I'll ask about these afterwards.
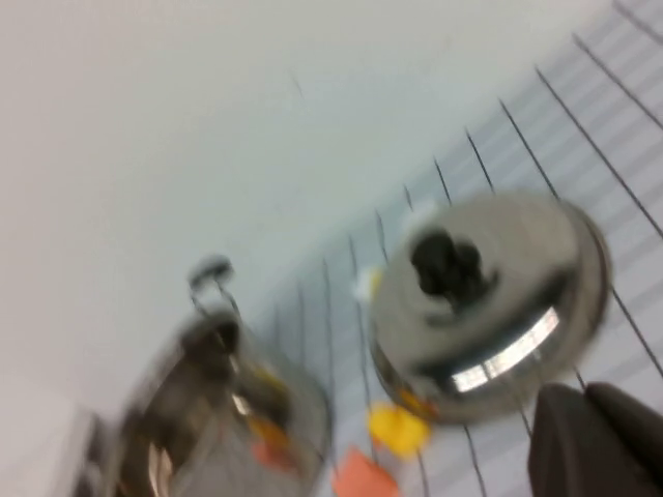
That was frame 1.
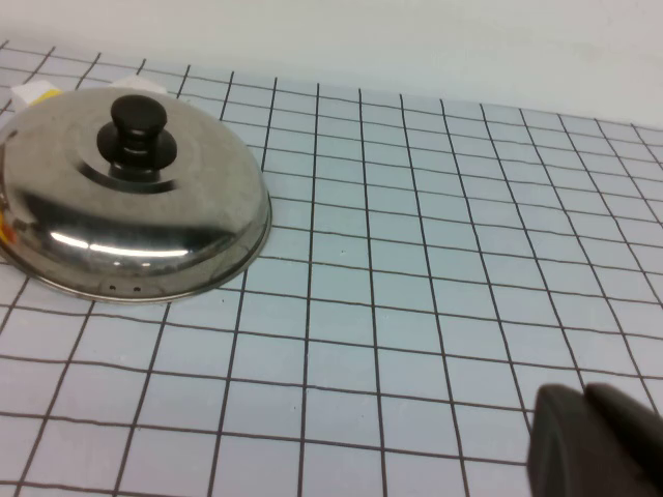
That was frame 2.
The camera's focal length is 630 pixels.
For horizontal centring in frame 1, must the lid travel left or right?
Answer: Left
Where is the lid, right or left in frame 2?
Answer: Left
